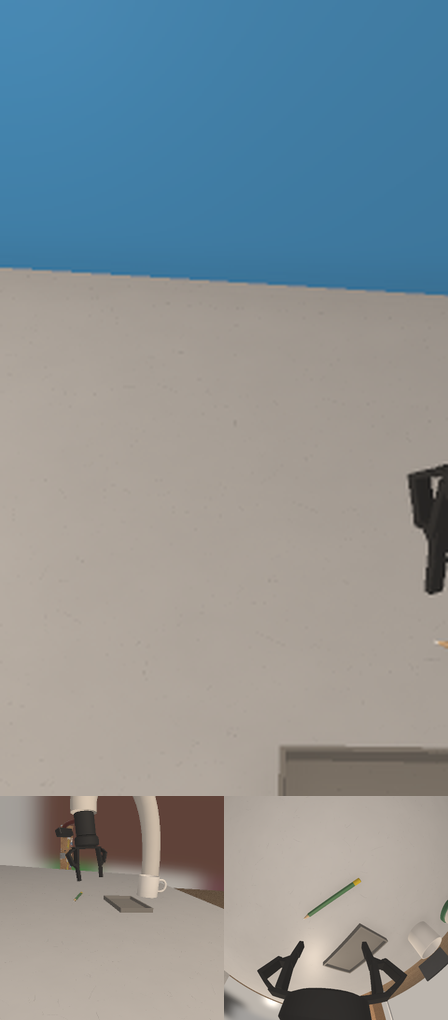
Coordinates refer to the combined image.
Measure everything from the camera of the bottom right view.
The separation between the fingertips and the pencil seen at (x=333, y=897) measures 0.085 meters.
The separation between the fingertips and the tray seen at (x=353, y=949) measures 0.127 meters.
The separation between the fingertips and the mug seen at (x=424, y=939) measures 0.242 meters.
